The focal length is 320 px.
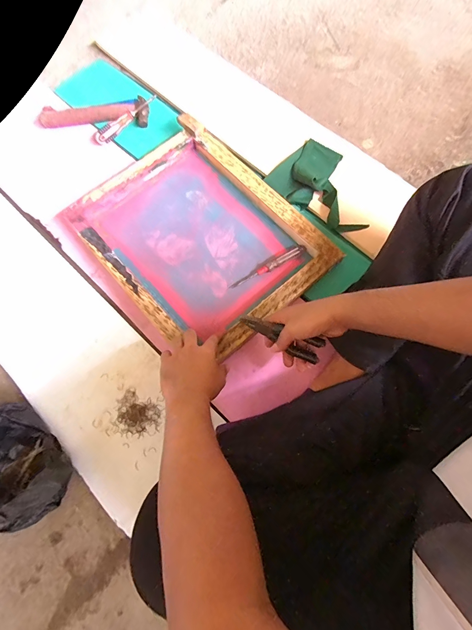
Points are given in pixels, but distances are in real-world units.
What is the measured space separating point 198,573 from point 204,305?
0.455 meters

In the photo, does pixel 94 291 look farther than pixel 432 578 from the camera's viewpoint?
Yes

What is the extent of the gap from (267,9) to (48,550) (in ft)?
4.402

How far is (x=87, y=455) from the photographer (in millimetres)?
571

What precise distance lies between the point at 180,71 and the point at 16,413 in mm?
906

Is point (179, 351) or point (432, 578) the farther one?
point (179, 351)

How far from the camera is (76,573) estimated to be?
53.1 cm

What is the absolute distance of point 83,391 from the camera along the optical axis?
0.602 meters

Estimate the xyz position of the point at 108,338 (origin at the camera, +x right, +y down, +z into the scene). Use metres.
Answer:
(-0.250, 0.046, 0.631)

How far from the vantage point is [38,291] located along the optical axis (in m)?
0.669

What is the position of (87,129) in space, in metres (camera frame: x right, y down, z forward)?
(-0.356, -0.444, 0.771)

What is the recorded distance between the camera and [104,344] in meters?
0.628

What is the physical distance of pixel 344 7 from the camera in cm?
87.0

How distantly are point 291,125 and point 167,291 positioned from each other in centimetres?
53.0

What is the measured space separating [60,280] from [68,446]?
332mm

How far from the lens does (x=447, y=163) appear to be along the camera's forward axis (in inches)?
28.52

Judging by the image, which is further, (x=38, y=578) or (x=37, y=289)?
(x=37, y=289)

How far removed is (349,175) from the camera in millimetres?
777

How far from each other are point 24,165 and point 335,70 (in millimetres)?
791

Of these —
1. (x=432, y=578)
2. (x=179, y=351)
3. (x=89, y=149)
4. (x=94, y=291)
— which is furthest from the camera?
(x=89, y=149)

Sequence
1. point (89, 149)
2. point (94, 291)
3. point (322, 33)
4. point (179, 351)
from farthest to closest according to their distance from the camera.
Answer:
point (322, 33), point (89, 149), point (94, 291), point (179, 351)

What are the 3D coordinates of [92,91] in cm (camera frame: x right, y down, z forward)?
(-36.6, -57.0, 81.7)

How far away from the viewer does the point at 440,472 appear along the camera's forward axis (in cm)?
35.1
